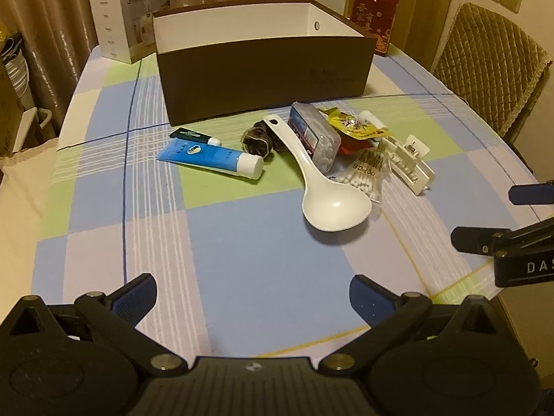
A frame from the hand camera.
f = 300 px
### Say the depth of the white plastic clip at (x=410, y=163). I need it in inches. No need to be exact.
Roughly 13 inches from the viewpoint.

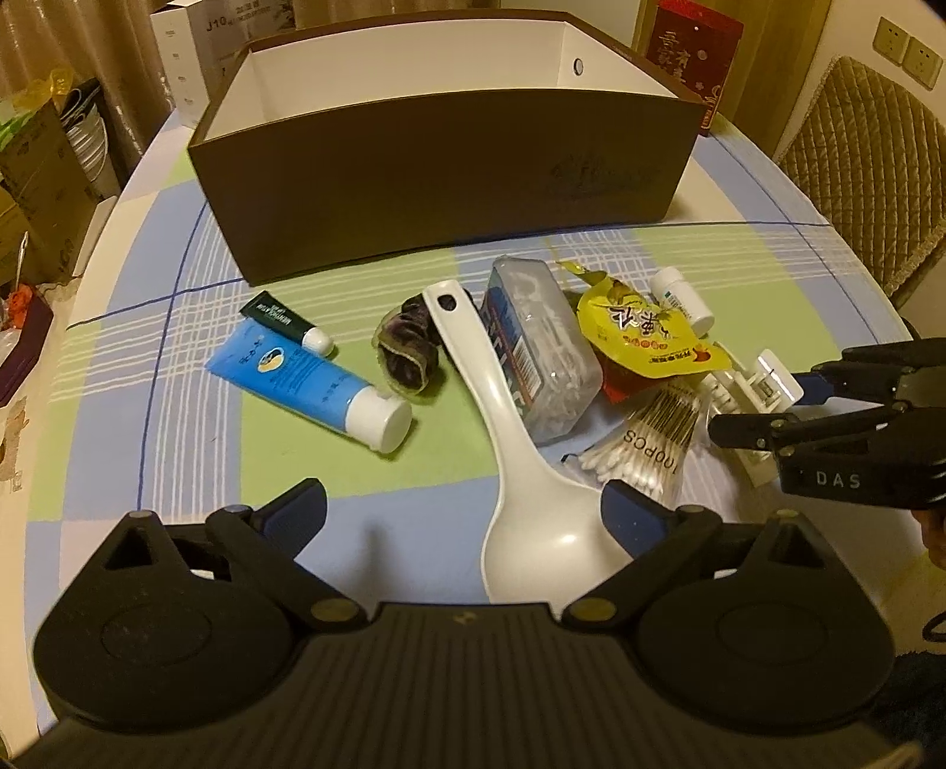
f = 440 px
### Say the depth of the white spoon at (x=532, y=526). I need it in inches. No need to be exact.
Roughly 7 inches from the viewpoint.

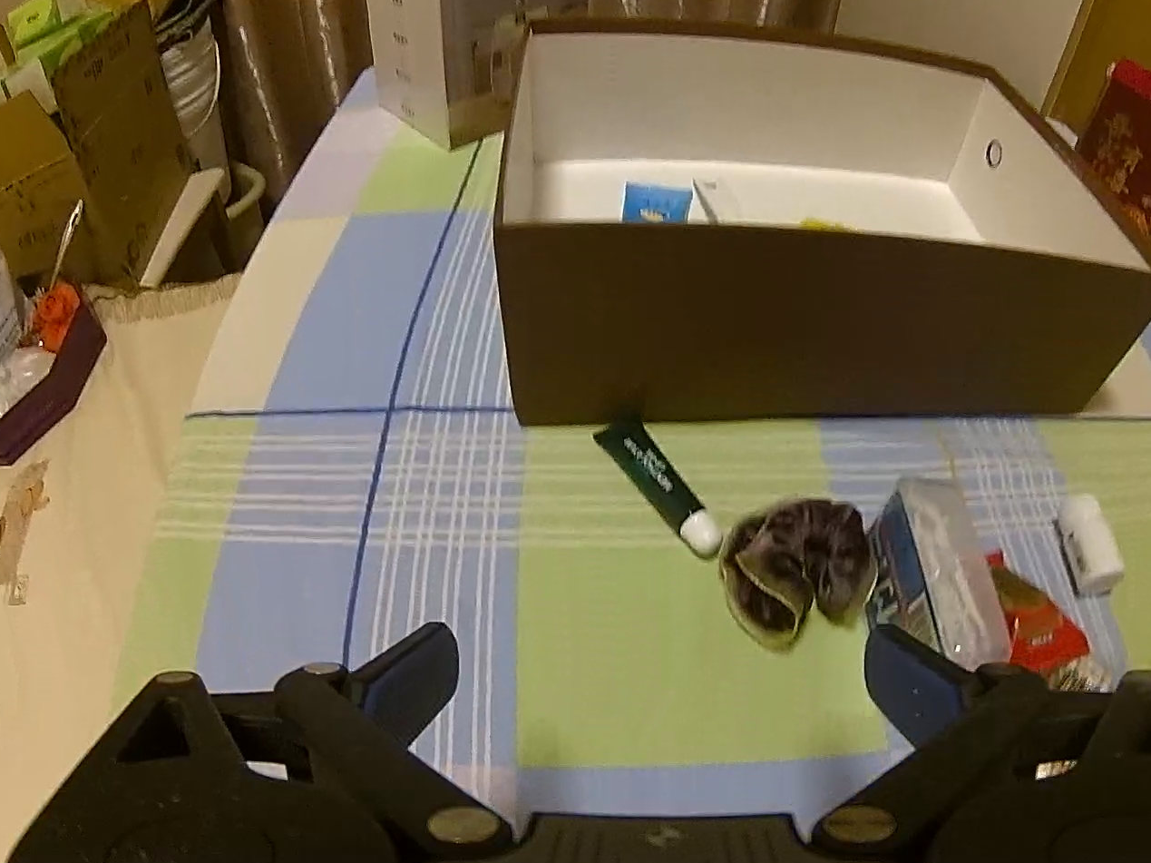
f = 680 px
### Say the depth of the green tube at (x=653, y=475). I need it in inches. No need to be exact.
Roughly 12 inches from the viewpoint.

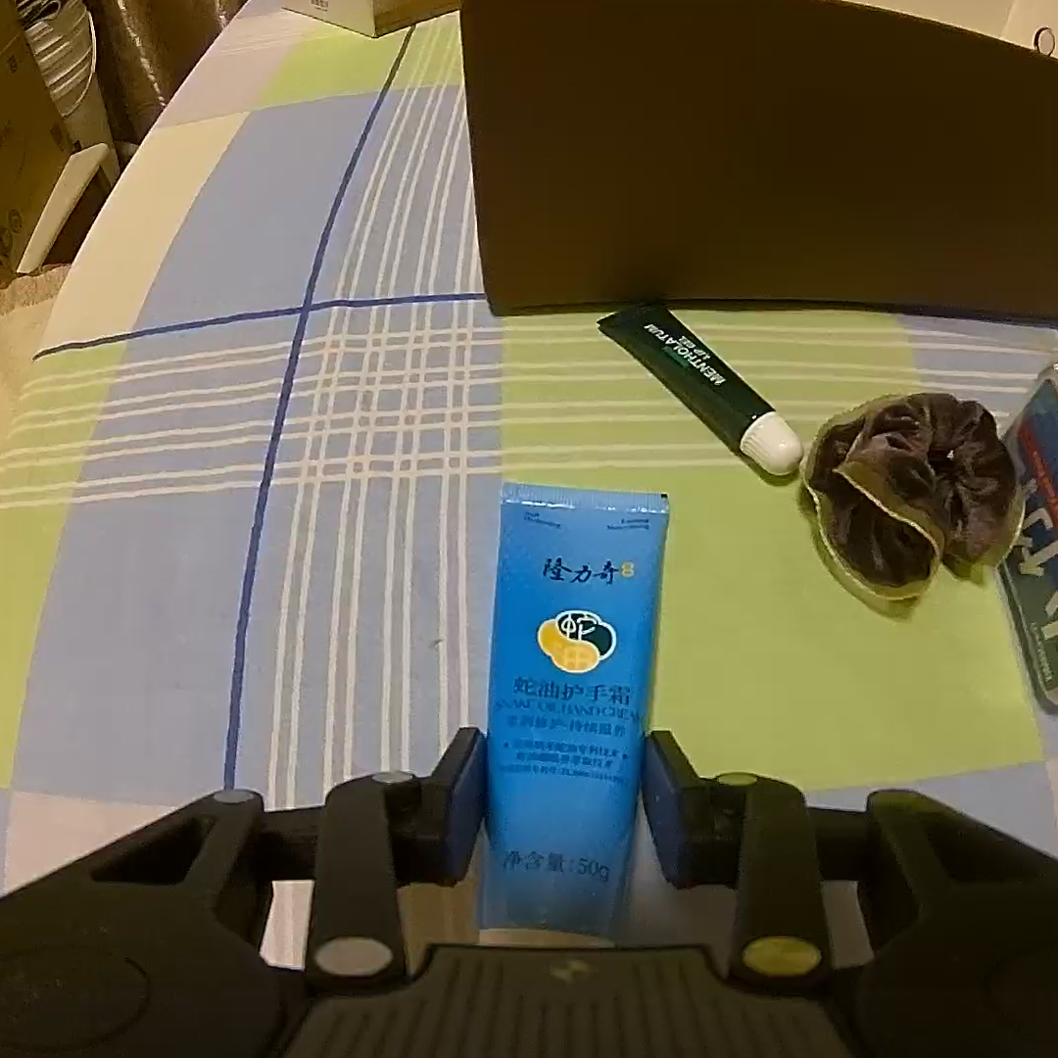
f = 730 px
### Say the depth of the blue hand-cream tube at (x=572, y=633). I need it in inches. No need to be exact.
Roughly 5 inches from the viewpoint.

